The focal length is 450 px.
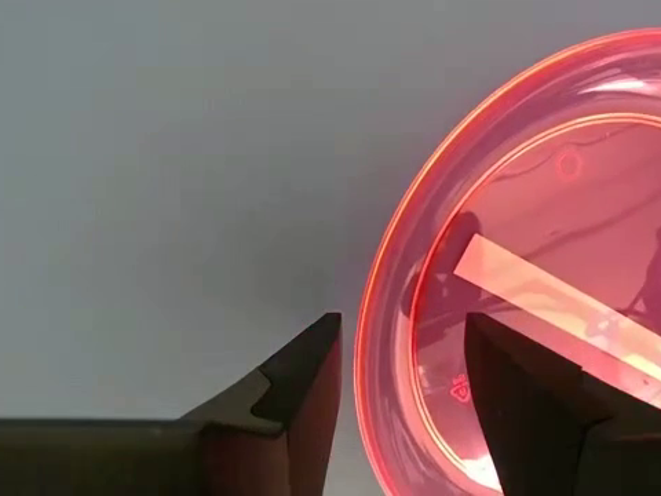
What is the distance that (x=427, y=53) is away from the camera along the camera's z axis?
109 millimetres

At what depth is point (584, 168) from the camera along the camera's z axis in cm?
12.0

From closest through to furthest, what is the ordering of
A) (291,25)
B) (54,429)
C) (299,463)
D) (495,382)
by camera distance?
1. (54,429)
2. (299,463)
3. (495,382)
4. (291,25)

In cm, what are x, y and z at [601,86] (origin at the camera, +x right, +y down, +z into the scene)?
(7.3, -4.4, 11.5)

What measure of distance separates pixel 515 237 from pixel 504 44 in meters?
0.051

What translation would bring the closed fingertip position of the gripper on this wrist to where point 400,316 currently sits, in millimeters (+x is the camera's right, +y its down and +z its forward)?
(1, -2, 12)

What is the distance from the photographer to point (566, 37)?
0.370ft

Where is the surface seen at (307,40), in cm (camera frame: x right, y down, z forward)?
(-0.5, -4.8, 10.5)

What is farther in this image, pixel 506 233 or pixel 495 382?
pixel 506 233

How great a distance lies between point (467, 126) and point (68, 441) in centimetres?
10.6

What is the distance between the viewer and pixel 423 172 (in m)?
0.114

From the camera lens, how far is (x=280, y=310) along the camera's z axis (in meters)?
0.116

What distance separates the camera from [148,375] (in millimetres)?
115

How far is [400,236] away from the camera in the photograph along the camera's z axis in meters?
0.117

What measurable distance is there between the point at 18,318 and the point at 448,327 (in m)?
0.107

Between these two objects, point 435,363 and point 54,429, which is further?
point 435,363

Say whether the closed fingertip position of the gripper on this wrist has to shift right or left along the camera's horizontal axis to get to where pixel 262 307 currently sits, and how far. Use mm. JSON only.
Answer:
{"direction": "left", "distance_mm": 35}

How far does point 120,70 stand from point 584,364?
0.147m

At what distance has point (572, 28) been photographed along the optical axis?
113 mm

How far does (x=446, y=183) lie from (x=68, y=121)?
90 millimetres

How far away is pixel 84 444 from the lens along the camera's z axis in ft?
0.118

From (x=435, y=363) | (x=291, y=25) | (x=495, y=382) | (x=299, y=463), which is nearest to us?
(x=299, y=463)

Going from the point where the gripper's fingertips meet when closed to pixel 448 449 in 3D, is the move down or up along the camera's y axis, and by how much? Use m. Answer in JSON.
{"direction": "down", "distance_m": 0.040}

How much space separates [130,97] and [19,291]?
5.1 cm

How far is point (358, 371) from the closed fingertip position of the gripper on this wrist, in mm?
21

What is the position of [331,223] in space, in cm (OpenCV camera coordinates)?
(0.0, -0.6, 11.4)
